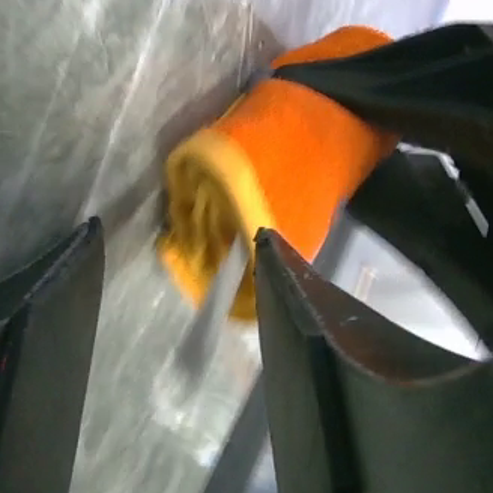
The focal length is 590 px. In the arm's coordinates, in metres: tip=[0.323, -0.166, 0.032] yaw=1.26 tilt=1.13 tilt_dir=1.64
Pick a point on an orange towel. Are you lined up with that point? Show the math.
Orange towel: at (286, 157)
Spot straight below the gripper: (99, 212)
Error right in the image ≈ 0.047 m
Error up in the image ≈ 0.003 m
Image right, in the arm's axes = (cos(yaw), sin(yaw)) = (cos(1.26), sin(1.26)) = (0.306, 0.952)
Image up, in the arm's axes = (-sin(yaw), cos(yaw)) = (-0.952, 0.306)
Move = error right * image right + error up * image up = 0.047 * (0.306, 0.952) + 0.003 * (-0.952, 0.306) = (0.012, 0.046) m
Goal = tip + move = (0.323, -0.166) + (0.012, 0.046) = (0.335, -0.120) m
Length of the move = sqrt(0.012^2 + 0.046^2) = 0.048 m
Lined up (within 0.02 m)? 0.048 >= 0.02, so no
